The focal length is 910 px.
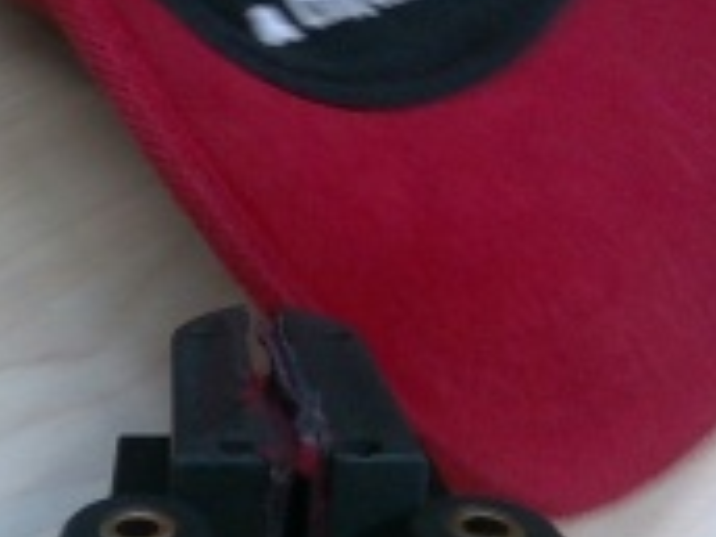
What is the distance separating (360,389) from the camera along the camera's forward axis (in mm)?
94

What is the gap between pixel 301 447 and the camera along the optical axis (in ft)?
0.280

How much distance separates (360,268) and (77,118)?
2.92 inches

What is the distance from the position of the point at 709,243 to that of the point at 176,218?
0.103 metres

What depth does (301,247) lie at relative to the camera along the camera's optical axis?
170mm

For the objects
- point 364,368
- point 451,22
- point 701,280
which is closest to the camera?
point 364,368

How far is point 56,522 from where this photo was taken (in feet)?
0.485

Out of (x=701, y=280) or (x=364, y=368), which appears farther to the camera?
(x=701, y=280)

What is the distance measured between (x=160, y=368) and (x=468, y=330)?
0.187 feet

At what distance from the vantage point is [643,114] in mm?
203

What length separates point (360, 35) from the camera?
8.03 inches

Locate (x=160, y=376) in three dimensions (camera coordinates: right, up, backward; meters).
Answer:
(-0.037, -0.020, -0.165)

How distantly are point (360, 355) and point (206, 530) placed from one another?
0.036 m

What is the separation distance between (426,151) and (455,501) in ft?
0.382

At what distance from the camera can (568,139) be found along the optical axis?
19.7cm

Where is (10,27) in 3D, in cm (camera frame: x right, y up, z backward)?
(-8.2, 5.8, -20.9)

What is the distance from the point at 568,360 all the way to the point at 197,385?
9.4 cm

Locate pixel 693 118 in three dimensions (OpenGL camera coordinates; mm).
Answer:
(66, 30, -205)

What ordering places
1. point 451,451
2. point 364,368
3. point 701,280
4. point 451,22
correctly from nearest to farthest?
1. point 364,368
2. point 451,451
3. point 701,280
4. point 451,22

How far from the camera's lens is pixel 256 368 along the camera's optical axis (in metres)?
0.104

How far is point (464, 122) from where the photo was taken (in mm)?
196

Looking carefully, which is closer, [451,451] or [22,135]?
[451,451]
